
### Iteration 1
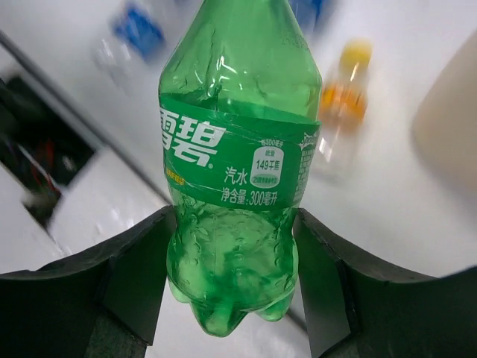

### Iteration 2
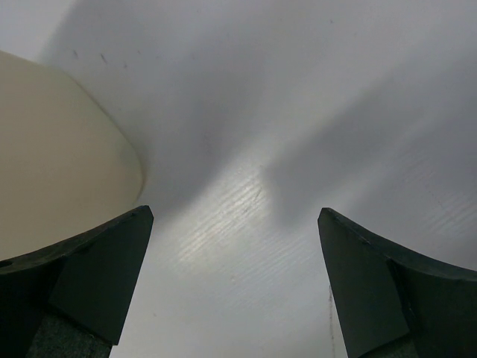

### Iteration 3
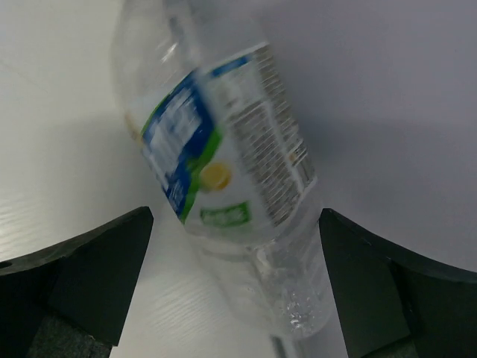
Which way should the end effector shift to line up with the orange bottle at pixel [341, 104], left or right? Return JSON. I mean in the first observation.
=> {"value": "right"}
